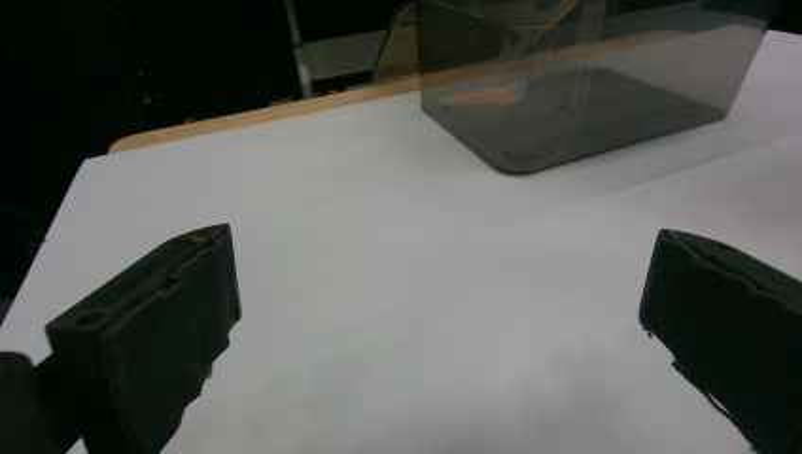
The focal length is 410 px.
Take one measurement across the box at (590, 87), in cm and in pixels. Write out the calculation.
Real size ≈ 25.3 cm
Edges: (422, 87), (738, 87)
Size in the image = 738 − 422 = 316 px
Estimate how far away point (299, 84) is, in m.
1.662
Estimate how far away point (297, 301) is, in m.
0.214
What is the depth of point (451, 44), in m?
0.306
